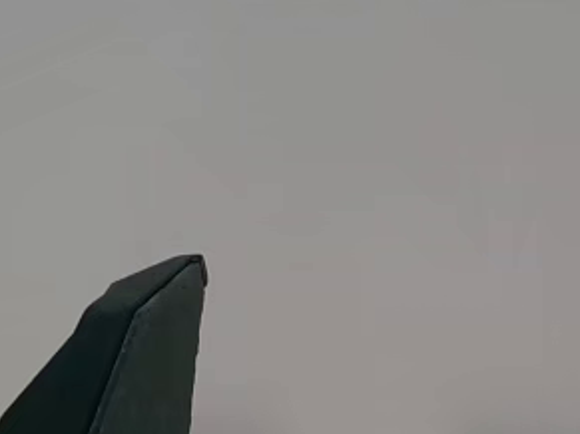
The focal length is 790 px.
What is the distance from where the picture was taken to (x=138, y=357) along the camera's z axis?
0.095 meters

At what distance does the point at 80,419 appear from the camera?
0.083m

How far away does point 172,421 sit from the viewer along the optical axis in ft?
0.350

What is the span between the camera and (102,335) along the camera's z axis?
9.4 centimetres

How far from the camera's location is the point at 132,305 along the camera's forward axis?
0.326 ft

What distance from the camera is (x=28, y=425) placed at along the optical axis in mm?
82
